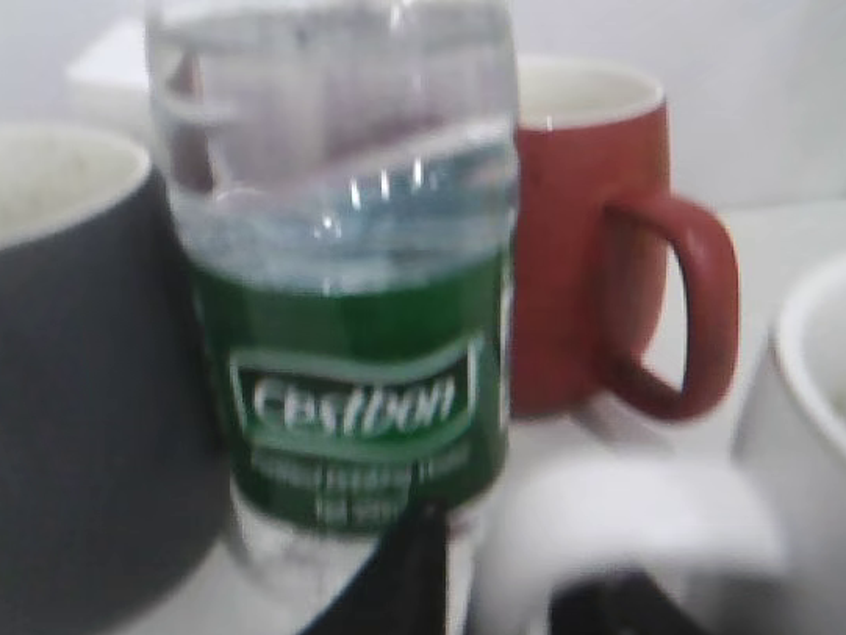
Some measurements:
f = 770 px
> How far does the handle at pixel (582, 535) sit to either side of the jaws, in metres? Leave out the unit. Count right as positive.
0.01
